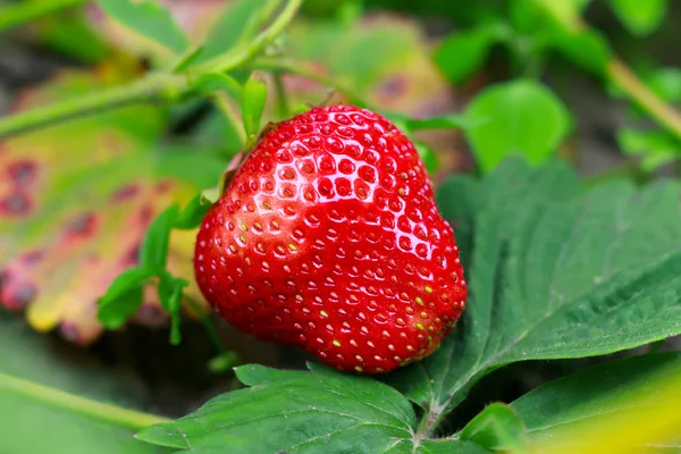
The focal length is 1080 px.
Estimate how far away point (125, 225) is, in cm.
19.4
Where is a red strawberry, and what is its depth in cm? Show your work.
Position in the image: (335, 244)
Edge pixels: (249, 158), (435, 346)
Span in pixels = √((435 - 249)² + (346 - 158)²) = 264 px
Physical span ≈ 3.5 cm
Distance = focal length × physical span / span in pixels = 1080 × 3.5 / 264 = 14.3 cm
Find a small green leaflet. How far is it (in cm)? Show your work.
Position in the image: (515, 123)
Edge pixels: (465, 132), (568, 114)
Span in pixels = √((568 - 465)² + (132 - 114)²) = 105 px
Physical span ≈ 2.0 cm
Distance = focal length × physical span / span in pixels = 1080 × 2.0 / 105 = 20.6 cm
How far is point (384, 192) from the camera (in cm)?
14.4
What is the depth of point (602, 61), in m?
0.219
